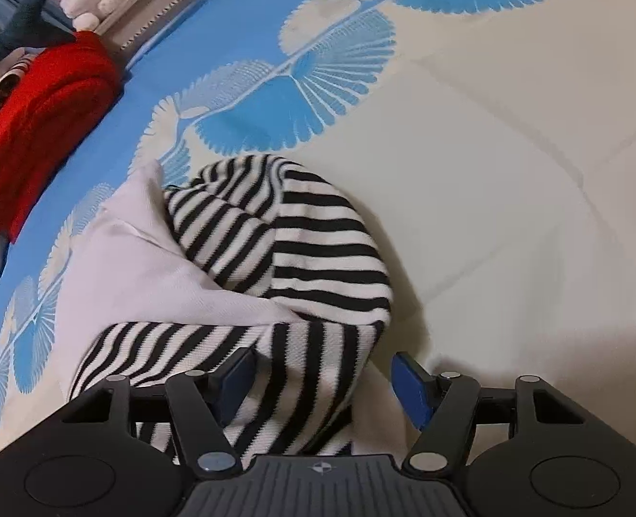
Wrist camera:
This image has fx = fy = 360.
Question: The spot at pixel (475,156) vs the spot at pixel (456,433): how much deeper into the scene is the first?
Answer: 16.9 cm

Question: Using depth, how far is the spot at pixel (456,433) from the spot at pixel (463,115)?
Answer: 25.6 cm

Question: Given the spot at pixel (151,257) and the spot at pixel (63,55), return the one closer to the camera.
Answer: the spot at pixel (151,257)

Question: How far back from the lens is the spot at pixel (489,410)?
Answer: 7.8 cm

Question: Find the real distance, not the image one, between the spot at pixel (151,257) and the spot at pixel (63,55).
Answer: 91.0 cm

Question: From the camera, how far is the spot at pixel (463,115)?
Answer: 25.2 cm

